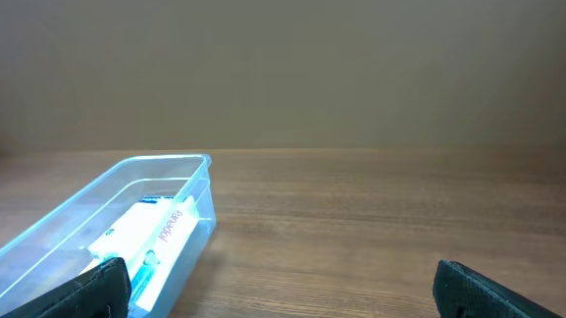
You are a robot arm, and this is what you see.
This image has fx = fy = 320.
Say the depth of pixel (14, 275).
approximately 30 cm
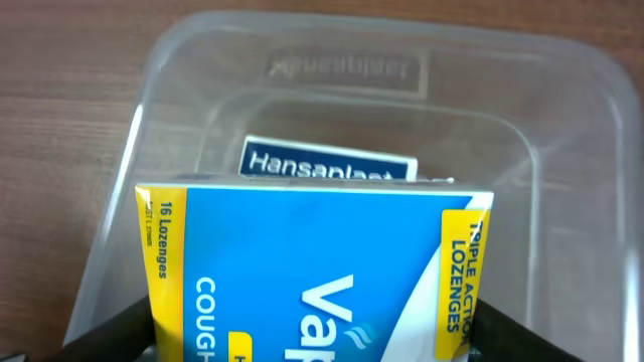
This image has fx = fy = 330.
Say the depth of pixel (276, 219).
approximately 7 cm
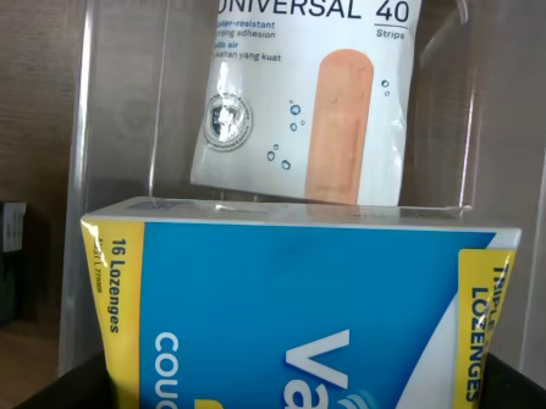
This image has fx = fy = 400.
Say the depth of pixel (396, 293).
approximately 7 cm
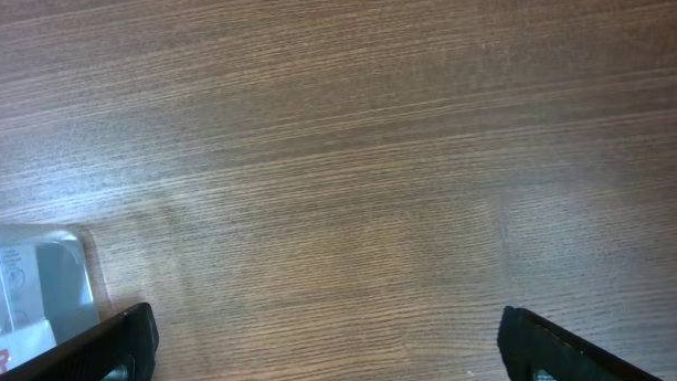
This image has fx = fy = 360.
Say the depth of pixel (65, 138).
approximately 26 cm
